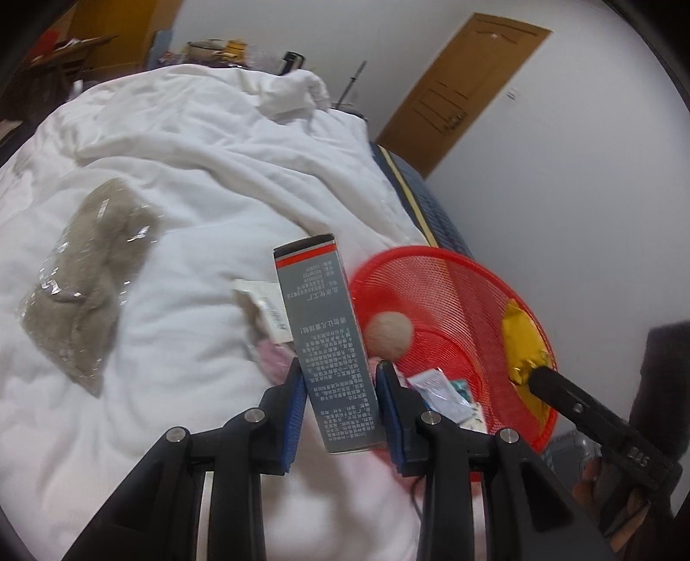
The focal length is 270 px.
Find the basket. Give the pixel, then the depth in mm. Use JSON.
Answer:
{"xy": [475, 302], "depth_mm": 403}

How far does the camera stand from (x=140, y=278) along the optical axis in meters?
0.19

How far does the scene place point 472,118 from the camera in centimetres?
136.6

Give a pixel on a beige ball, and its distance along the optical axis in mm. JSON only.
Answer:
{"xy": [388, 330], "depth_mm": 326}

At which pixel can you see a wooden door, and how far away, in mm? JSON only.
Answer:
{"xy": [457, 86], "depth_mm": 1435}

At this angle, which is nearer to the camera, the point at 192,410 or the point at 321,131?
the point at 192,410

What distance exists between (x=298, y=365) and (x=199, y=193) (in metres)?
0.26

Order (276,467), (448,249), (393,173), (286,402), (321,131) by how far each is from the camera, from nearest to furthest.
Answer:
(276,467)
(286,402)
(321,131)
(448,249)
(393,173)

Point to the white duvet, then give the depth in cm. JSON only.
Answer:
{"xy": [216, 173], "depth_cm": 30.5}

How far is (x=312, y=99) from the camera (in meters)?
0.58

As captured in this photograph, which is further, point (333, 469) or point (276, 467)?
point (333, 469)

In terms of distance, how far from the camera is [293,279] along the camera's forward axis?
111 millimetres

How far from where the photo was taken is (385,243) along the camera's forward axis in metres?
0.51

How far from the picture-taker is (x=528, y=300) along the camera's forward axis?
109.9 centimetres

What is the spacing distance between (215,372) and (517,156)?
1697mm

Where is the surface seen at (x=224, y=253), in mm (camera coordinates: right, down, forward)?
(-112, -41, 236)

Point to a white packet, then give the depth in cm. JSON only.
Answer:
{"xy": [268, 307], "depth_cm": 20.8}

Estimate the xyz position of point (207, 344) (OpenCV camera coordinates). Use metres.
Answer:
(-0.107, 0.038, 0.190)

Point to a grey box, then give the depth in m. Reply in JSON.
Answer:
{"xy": [332, 345], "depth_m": 0.105}

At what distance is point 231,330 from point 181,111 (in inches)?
18.15

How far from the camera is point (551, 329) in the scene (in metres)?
0.97

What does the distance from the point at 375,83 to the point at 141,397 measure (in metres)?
2.61

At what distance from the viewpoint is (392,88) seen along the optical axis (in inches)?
72.91
